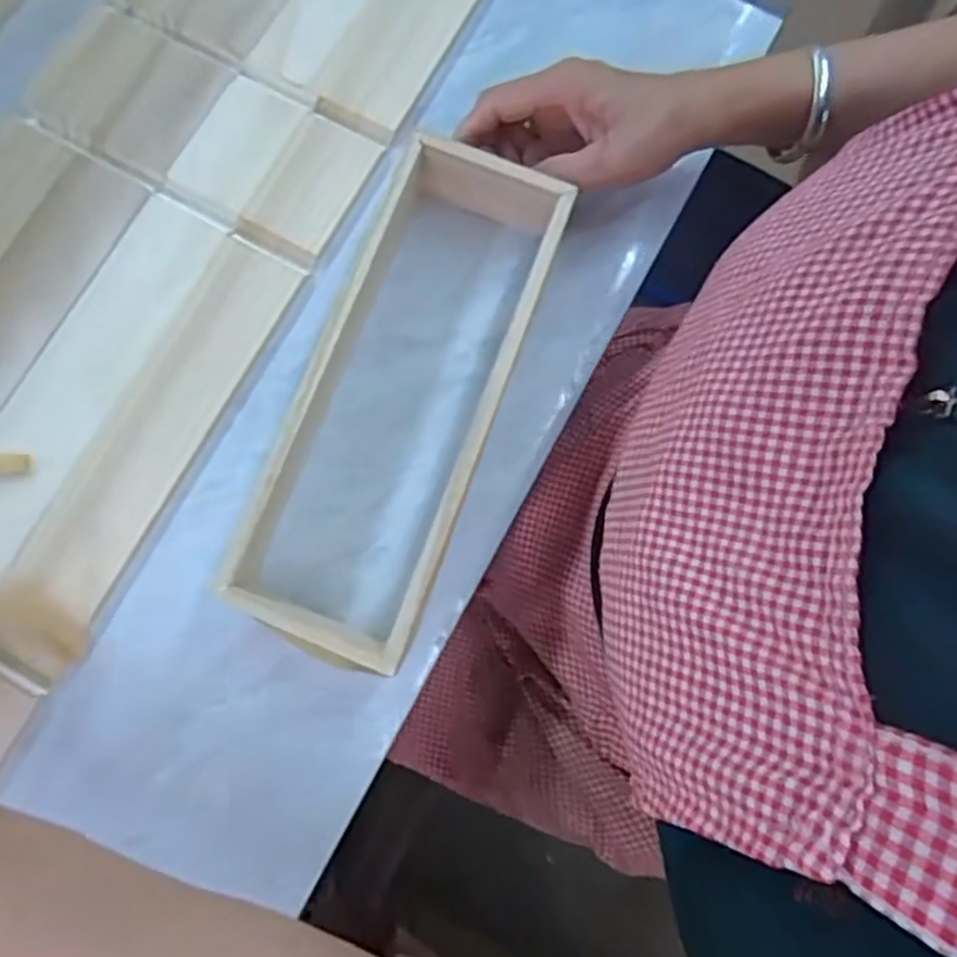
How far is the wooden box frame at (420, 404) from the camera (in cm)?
39.9
